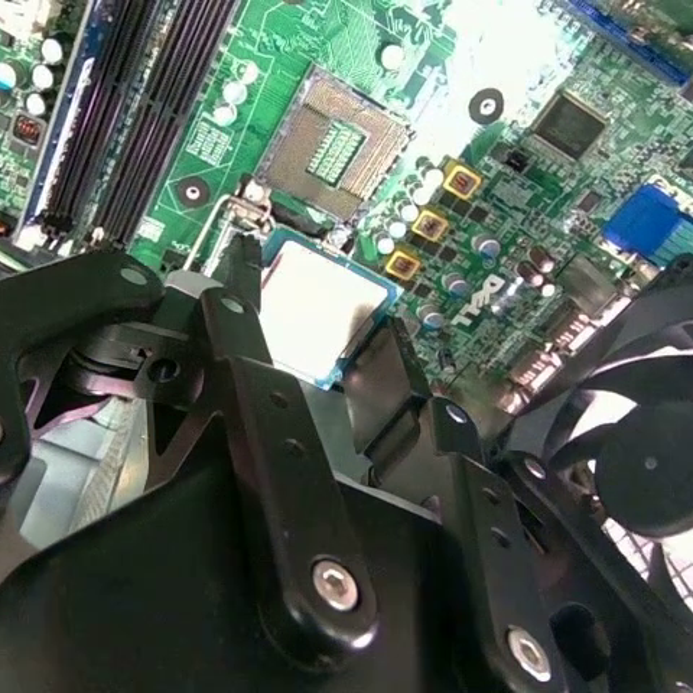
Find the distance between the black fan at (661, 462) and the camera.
15 cm
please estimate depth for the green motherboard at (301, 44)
18 cm
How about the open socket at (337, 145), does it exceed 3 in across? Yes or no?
no
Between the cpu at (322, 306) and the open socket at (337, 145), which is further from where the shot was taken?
the open socket
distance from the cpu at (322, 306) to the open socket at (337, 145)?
8 cm
